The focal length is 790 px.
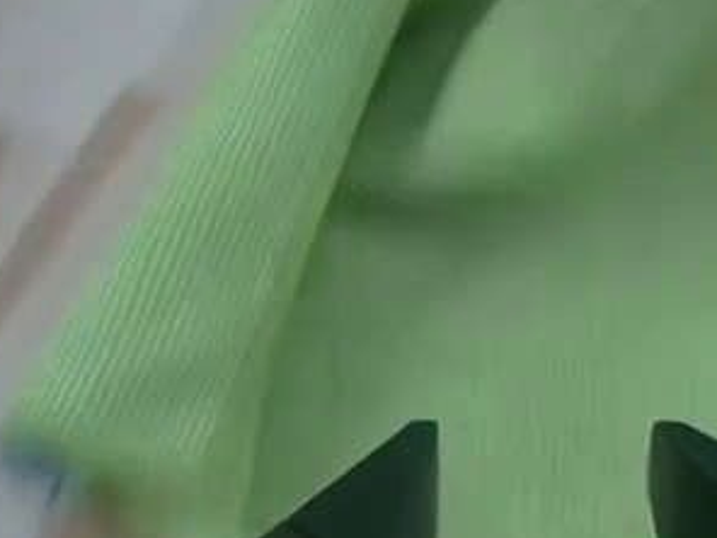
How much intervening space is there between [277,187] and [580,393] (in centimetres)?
8.3

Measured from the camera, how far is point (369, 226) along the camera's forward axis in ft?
0.689

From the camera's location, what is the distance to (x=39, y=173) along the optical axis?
0.231 metres

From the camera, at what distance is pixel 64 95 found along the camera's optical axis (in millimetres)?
250

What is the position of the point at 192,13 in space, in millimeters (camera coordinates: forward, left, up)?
(272, 53, 83)

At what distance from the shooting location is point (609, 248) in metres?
0.203

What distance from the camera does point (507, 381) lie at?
18.3 cm

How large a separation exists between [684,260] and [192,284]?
12.4cm

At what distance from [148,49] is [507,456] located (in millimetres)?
173

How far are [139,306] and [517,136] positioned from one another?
104 mm

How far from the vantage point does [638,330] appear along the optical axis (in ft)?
0.620

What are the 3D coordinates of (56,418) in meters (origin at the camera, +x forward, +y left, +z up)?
(0.158, 0.057, -0.029)

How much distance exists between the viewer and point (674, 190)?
0.210 metres

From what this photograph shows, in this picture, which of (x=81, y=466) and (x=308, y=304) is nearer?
(x=81, y=466)

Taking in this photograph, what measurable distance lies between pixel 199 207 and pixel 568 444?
95 millimetres

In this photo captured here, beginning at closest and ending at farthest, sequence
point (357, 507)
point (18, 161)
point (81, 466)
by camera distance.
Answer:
point (357, 507)
point (81, 466)
point (18, 161)

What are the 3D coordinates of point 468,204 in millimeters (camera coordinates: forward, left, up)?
(208, -30, 17)

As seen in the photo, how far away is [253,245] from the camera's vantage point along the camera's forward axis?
16.8 cm

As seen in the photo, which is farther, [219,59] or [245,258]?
[219,59]

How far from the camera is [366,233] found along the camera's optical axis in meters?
0.209

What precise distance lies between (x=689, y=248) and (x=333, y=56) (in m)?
0.104

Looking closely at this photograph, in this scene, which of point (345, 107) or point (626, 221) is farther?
point (626, 221)

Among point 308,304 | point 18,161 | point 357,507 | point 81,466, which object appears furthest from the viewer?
point 18,161
